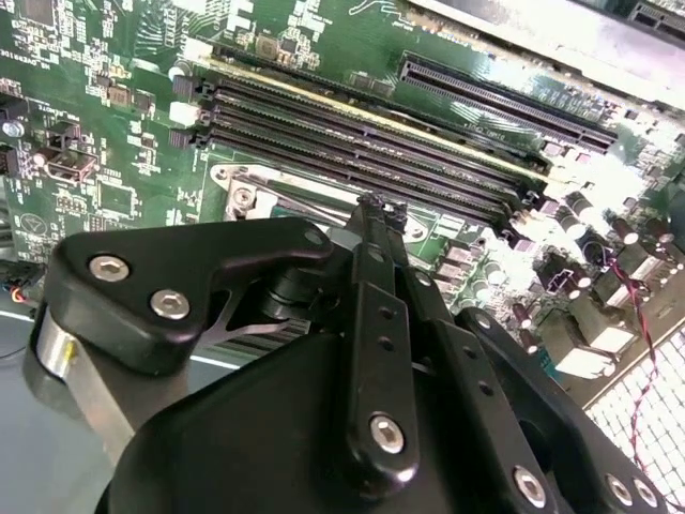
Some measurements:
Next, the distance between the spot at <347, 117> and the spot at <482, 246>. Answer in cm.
Measured point to point, the spot at <347, 117> and the spot at <482, 246> are 9 cm apart.

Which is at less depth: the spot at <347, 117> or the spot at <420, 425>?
Between the spot at <347, 117> and the spot at <420, 425>, the lens is nearest to the spot at <420, 425>.

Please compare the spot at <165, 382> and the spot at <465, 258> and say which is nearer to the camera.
Between the spot at <165, 382> and the spot at <465, 258>, the one closer to the camera is the spot at <165, 382>.

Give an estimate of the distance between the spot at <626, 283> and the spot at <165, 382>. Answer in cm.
The 3D distance between the spot at <626, 283> and the spot at <165, 382> comes to 19 cm.

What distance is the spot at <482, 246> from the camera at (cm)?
The estimated depth of the spot at <482, 246> from the camera is 21 cm.

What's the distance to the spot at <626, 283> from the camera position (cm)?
The camera sees the spot at <626, 283> at a depth of 19 cm.

